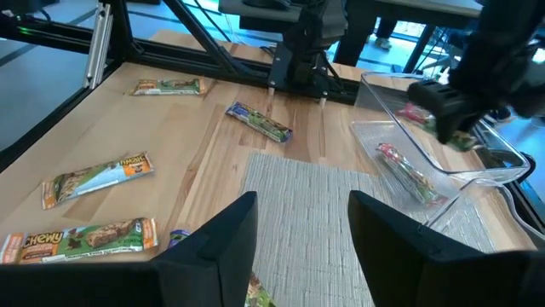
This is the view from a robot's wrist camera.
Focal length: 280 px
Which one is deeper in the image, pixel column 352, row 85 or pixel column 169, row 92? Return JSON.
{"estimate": "pixel column 352, row 85"}
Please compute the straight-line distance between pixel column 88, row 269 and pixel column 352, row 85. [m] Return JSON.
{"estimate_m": 0.62}
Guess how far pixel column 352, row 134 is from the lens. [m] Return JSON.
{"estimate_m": 0.51}
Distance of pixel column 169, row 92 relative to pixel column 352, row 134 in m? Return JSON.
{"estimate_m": 0.34}
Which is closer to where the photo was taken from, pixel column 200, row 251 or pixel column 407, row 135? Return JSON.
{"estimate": "pixel column 200, row 251"}
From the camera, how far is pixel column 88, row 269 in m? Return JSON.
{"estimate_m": 0.04}
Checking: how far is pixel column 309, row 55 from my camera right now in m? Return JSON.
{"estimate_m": 0.52}
